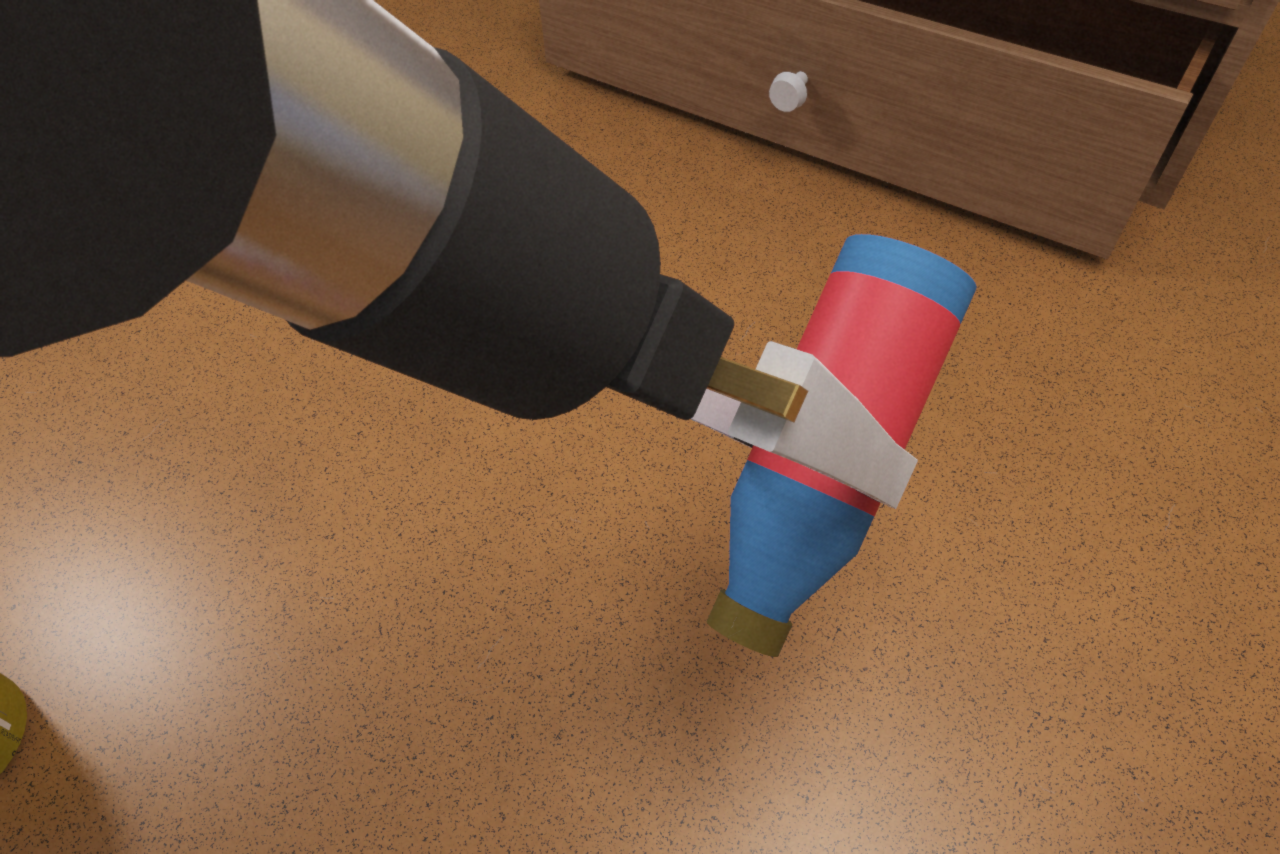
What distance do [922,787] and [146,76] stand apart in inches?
16.94

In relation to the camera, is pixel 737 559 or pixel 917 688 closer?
pixel 737 559

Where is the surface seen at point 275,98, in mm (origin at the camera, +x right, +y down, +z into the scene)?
(-51, -46, 125)

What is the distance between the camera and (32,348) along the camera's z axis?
0.118 m

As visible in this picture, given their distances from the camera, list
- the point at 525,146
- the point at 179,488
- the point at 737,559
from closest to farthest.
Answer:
1. the point at 525,146
2. the point at 737,559
3. the point at 179,488

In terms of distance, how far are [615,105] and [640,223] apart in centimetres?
62.8

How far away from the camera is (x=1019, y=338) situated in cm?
59.8

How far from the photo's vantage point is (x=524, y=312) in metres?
0.171

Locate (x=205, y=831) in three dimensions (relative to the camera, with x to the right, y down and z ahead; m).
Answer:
(-0.205, 0.191, 0.419)

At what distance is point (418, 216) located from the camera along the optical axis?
148mm

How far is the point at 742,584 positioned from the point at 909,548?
207 mm

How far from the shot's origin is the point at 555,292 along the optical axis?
0.568 ft

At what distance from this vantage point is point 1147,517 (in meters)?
0.511

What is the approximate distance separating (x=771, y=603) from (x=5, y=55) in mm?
280

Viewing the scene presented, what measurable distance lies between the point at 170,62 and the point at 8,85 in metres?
0.016

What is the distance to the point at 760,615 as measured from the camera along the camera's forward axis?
325mm

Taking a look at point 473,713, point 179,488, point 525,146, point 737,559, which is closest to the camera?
point 525,146

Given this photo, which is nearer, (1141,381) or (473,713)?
(473,713)

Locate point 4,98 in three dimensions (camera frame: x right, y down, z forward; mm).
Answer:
(-68, -35, 96)

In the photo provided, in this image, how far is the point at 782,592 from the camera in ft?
1.064

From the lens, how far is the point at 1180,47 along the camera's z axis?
0.753 metres

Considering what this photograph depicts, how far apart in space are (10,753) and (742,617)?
0.373 metres
